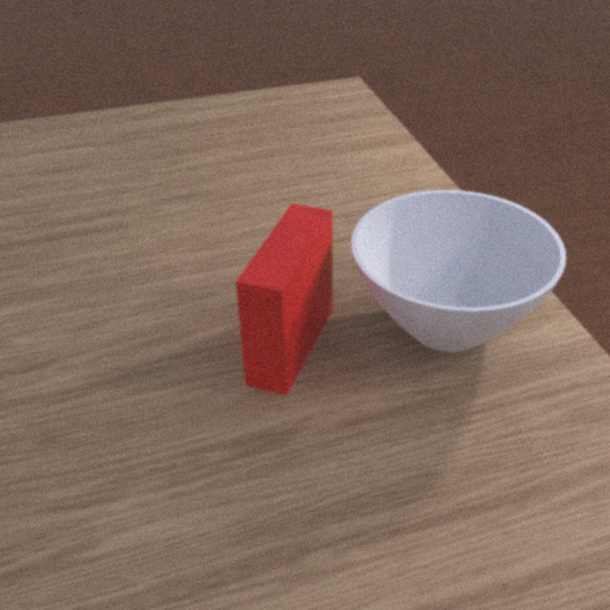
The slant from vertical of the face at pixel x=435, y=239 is 32°.
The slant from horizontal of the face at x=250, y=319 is 90°.
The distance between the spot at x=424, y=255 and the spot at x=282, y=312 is 17.0 centimeters.
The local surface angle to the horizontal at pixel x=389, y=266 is 57°.
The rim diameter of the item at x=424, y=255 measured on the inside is 14.8 centimeters.
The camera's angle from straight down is 52°.
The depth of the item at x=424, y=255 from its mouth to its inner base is 7.2 centimeters.
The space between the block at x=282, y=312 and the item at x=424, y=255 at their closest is 1.6 centimeters.
